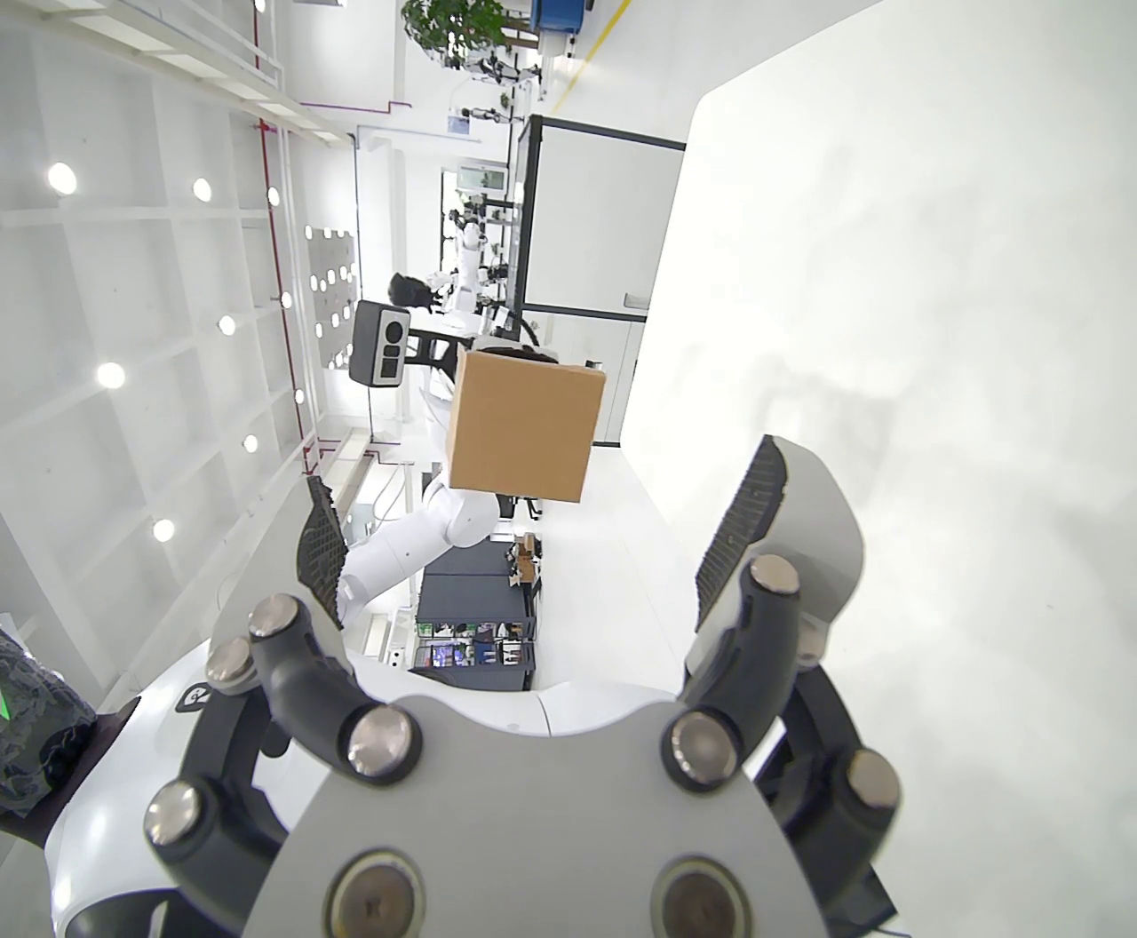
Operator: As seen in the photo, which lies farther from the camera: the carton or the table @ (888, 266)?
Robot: The table is further.
